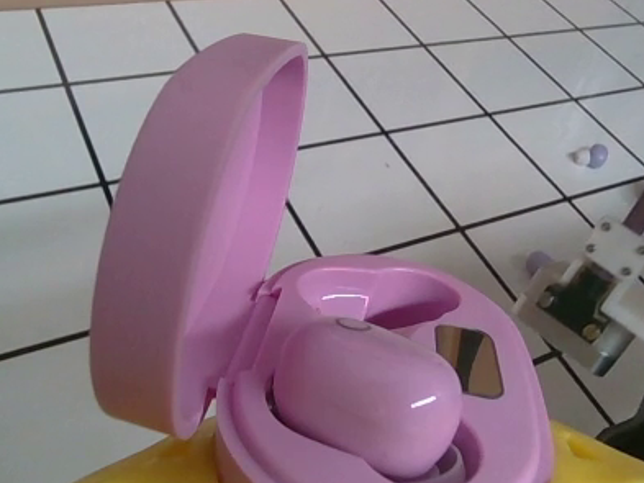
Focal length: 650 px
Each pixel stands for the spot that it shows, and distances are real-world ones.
A straight line from the spot at pixel (249, 30) to the spot at pixel (377, 297) would be 468 millimeters long.
Measured from the camera, the spot at pixel (0, 130) is 406 millimeters away.
Measured point to point, the spot at pixel (72, 103) and the spot at pixel (190, 465) are 404 millimeters apart.
